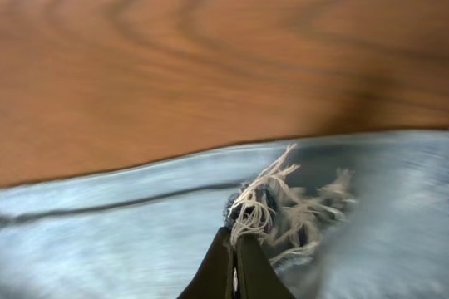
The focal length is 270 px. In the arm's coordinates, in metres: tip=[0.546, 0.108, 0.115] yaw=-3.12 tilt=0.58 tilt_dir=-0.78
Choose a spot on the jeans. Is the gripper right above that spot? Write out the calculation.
Jeans: pixel (404, 252)
Spot straight below the gripper: (301, 190)
Error right in the image ≈ 0.069 m
Error up in the image ≈ -0.037 m
Image right, in the arm's axes = (cos(yaw), sin(yaw)) = (cos(-3.12), sin(-3.12)) = (-1.000, -0.022)
Image up, in the arm's axes = (-sin(yaw), cos(yaw)) = (0.022, -1.000)
Move = error right × image right + error up × image up = 0.069 × (-1.000, -0.022) + (-0.037) × (0.022, -1.000) = (-0.070, 0.035) m
Goal = tip + move = (0.546, 0.108) + (-0.070, 0.035) = (0.476, 0.143) m
Distance to move = √((-0.070)² + 0.035²) = 0.078 m
Lined up (within 0.02 m)? 0.078 ≥ 0.02, so no
